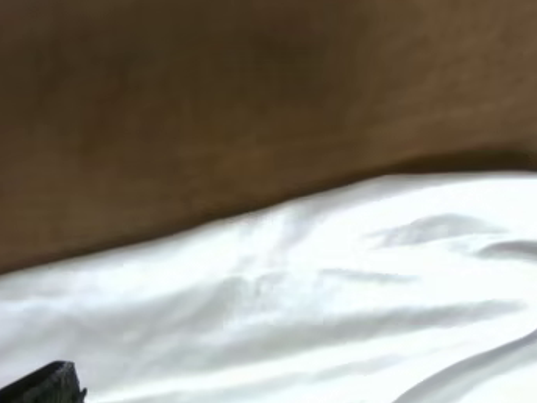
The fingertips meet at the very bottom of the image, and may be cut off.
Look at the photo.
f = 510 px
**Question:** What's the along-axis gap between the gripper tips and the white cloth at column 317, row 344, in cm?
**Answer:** 8.2 centimeters.

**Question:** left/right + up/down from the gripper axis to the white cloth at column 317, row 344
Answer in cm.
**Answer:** Left 0.1 centimeters, then down 5.8 centimeters.

